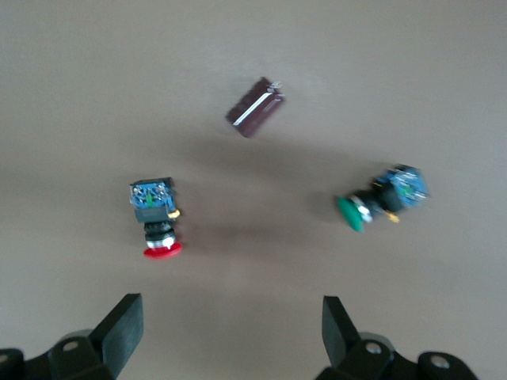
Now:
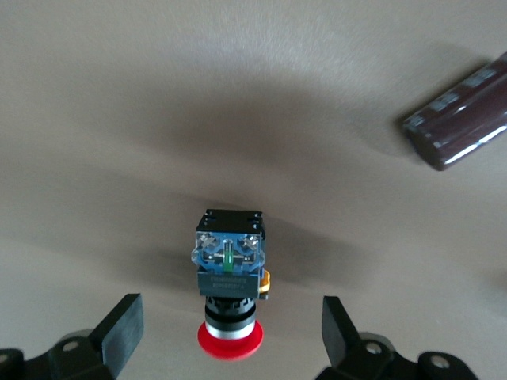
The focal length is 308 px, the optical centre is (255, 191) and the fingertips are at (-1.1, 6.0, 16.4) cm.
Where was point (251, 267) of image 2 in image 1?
[162, 202]
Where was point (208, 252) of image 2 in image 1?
[138, 197]
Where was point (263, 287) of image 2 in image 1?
[172, 214]
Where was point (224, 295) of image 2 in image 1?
[151, 220]
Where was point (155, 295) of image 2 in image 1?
[120, 238]
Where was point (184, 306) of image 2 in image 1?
[138, 244]
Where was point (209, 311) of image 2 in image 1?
[146, 233]
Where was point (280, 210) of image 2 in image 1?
[182, 176]
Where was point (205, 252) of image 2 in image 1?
[137, 197]
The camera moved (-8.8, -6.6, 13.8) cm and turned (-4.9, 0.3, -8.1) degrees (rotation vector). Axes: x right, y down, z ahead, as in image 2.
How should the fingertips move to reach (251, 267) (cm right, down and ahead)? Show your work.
In image 1: (162, 202)
Lens distortion: small
Without the rotation = (162, 202) rotated by (4.9, -0.3, 8.1) degrees = (161, 162)
Shift in y = 162 - 267 = -105 px
Pixels from centre = 162 - 191 = -29 px
Depth = (focal length * move down - pixels from centre * move ahead) / shift = (308 * (-6.6) - (-29) * 13.8) / (-105) = (-2032.8 - (-400.2)) / (-105) = -1632.6 / (-105) = 15.5 cm
Right of the camera = (x - centre x) * depth / focal length = (251 - 255) * 15.5 / 308 = -0.2 cm
Down from the camera = (y - centre y) * depth / focal length = (267 - 191) * 15.5 / 308 = 3.8 cm
Offset = (right, down, depth) - fingertips = (-0.2, 3.8, 15.5) - (-1.1, 6.0, 16.4) = (0.9, -2.2, -0.9) cm
Is that point where the fingertips would close? no
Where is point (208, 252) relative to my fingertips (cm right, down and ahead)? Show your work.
In image 1: (138, 197)
Lens distortion: small
Without the rotation = (138, 197) rotated by (4.9, -0.3, 8.1) degrees = (138, 154)
Shift in y = 154 - 252 = -98 px
Pixels from centre = 154 - 191 = -37 px
Depth = (focal length * move down - pixels from centre * move ahead) / shift = (308 * (-6.6) - (-37) * 13.8) / (-98) = (-2032.8 - (-510.6)) / (-98) = -1522.2 / (-98) = 15.5 cm
Right of the camera = (x - centre x) * depth / focal length = (208 - 255) * 15.5 / 308 = -2.4 cm
Down from the camera = (y - centre y) * depth / focal length = (252 - 191) * 15.5 / 308 = 3.1 cm
Offset = (right, down, depth) - fingertips = (-2.4, 3.1, 15.5) - (-1.1, 6.0, 16.4) = (-1.3, -2.9, -0.9) cm
Is that point where the fingertips would close? no
